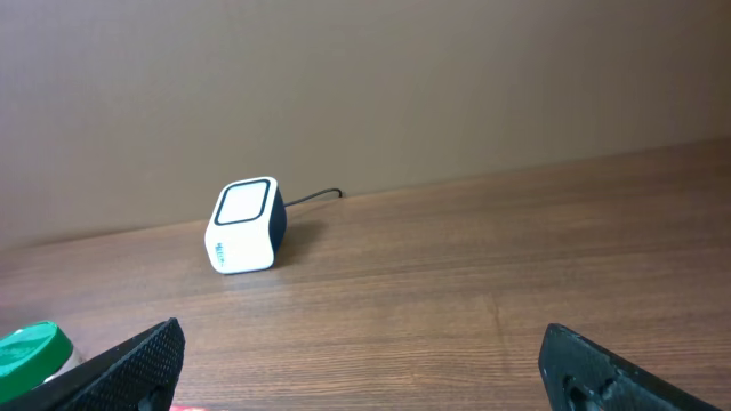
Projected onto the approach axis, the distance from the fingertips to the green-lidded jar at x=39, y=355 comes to 139 millimetres.
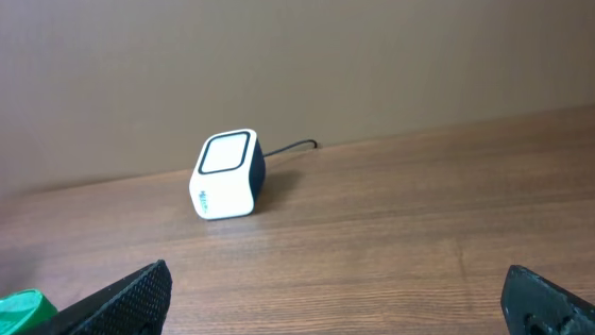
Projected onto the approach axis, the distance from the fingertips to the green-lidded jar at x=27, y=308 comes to 131 millimetres.
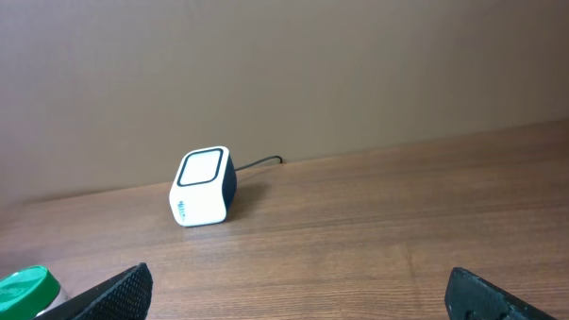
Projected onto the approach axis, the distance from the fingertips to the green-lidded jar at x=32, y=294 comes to 140 millimetres.
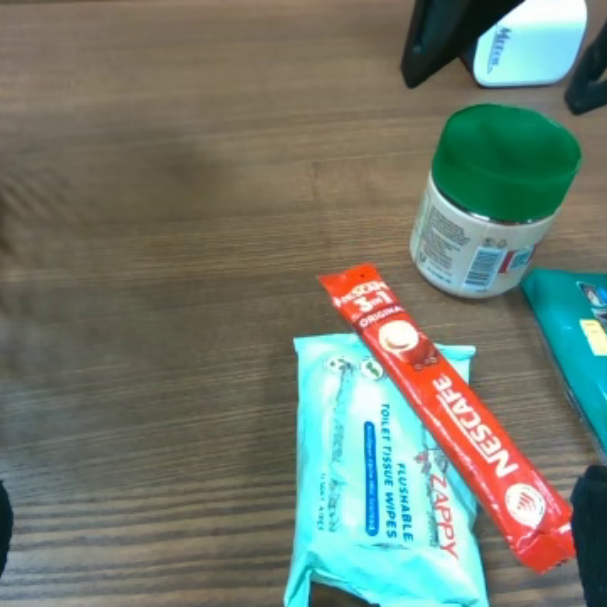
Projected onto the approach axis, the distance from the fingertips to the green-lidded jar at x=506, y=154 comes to 189 millimetres.
